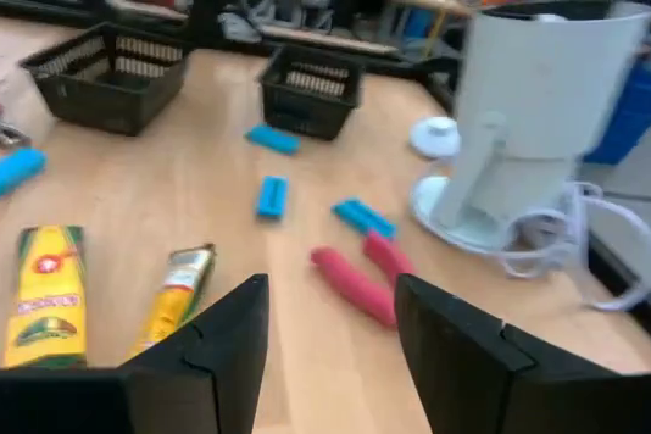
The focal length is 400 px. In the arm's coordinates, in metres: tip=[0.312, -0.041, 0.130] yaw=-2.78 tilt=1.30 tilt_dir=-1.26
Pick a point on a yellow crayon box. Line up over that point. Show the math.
Yellow crayon box: at (45, 330)
Spot straight below the gripper: below the image
Error right in the image ≈ -0.122 m
Error up in the image ≈ 0.051 m
Image right, in the arm's axes = (cos(yaw), sin(yaw)) = (cos(-2.78), sin(-2.78)) = (-0.935, -0.354)
Image up, in the arm's axes = (-sin(yaw), cos(yaw)) = (0.354, -0.935)
Move = error right × image right + error up × image up = -0.122 × (-0.935, -0.354) + 0.051 × (0.354, -0.935) = (0.132, -0.004) m
Target = tip + move = (0.312, -0.041) + (0.132, -0.004) = (0.444, -0.045) m
Length of the move = √(0.132² + (-0.004)²) = 0.132 m
Lined up to begin with (within 0.02 m)? 0.132 ≥ 0.02, so no
